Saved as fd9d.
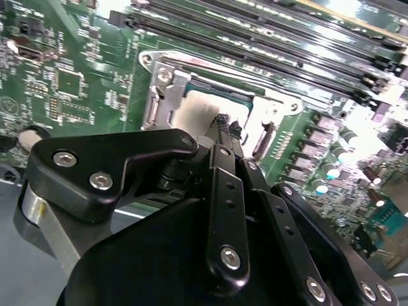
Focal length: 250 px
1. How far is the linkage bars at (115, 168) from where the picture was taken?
0.078 metres.
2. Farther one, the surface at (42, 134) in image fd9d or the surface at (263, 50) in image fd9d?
The surface at (42, 134) in image fd9d.
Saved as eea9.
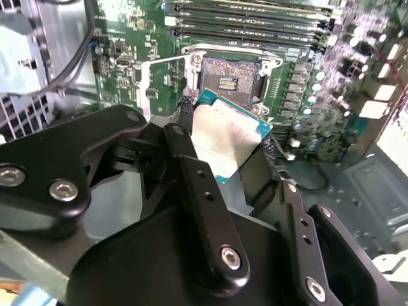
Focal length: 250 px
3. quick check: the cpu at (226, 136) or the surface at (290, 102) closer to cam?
The cpu at (226, 136).
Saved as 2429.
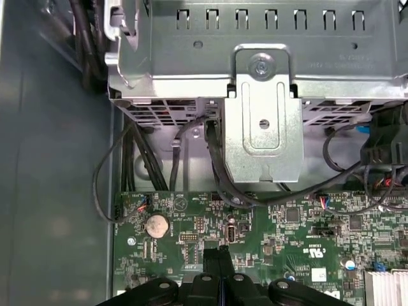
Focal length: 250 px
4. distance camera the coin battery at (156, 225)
0.223 metres.
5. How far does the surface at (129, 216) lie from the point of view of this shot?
0.214 metres.
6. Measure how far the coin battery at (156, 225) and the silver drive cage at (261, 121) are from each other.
0.131 metres.
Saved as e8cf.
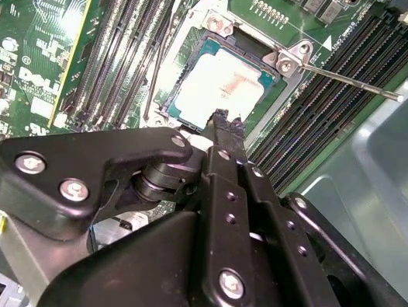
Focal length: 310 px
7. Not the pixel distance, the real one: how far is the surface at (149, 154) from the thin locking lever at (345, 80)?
0.096 metres.
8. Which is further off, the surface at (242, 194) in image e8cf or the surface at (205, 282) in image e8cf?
The surface at (242, 194) in image e8cf.
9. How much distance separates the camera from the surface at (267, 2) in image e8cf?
0.161 metres.
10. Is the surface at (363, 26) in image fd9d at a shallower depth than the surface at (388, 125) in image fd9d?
Yes.
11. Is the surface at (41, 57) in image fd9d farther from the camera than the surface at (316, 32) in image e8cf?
No.
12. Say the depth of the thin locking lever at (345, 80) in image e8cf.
0.139 metres.
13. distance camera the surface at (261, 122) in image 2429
0.158 metres.
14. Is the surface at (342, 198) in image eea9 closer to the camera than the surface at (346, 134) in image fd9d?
No.
